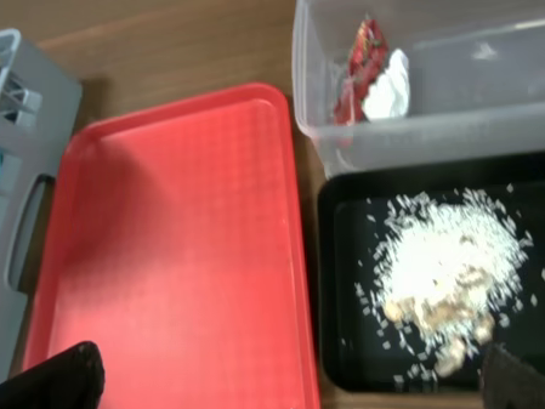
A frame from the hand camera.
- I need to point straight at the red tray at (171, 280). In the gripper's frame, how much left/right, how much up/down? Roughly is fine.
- left by 12 centimetres and down by 16 centimetres
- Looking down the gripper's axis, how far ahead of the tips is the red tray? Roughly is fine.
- 27 centimetres
